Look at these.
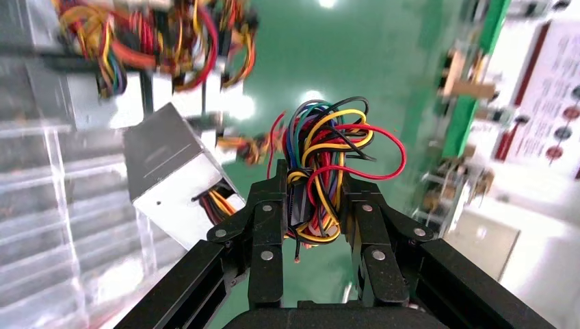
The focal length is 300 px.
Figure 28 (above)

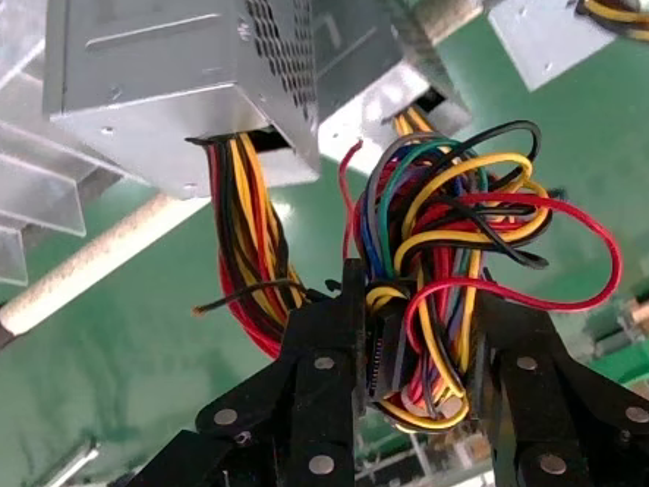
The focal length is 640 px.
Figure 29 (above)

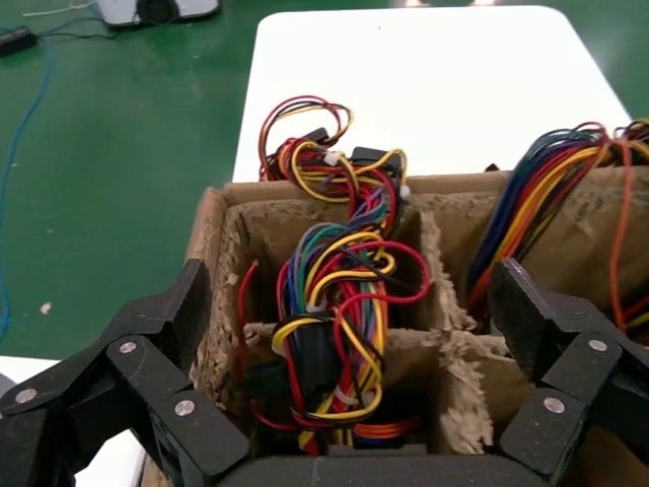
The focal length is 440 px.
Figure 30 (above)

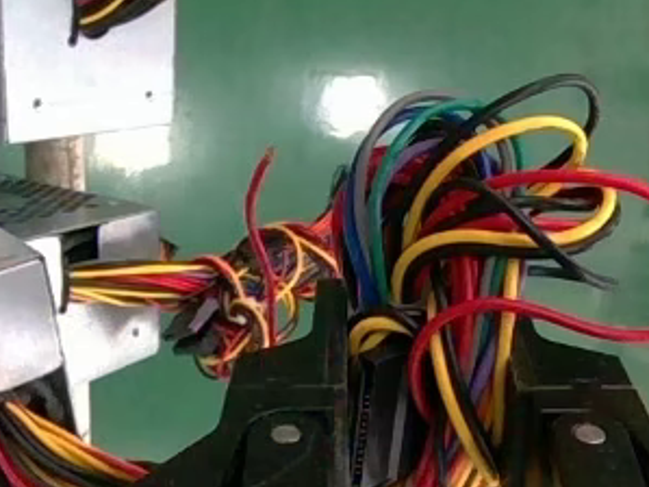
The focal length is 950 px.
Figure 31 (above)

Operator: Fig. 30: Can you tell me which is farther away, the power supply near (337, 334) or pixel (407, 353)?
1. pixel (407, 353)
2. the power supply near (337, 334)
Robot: 1
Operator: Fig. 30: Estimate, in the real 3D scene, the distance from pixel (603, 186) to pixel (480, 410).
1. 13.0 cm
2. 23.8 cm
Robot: 1
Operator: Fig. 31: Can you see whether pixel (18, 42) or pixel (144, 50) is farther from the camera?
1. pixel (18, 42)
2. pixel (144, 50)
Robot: 2
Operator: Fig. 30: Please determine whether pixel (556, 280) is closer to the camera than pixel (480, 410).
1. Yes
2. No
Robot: 2
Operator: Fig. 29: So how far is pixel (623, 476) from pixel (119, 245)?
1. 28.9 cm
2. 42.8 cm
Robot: 2
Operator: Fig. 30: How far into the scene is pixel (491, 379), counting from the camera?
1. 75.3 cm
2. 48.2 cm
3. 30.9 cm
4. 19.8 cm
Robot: 4
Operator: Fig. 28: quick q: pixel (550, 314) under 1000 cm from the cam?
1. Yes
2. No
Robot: 1
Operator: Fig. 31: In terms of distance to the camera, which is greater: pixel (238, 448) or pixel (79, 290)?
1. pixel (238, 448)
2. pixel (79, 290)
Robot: 2
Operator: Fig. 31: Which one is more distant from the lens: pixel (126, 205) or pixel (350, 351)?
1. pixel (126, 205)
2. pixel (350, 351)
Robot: 1
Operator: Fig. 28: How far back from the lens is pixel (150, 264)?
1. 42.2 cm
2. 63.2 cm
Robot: 2
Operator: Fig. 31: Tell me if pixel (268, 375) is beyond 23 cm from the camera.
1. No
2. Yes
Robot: 1
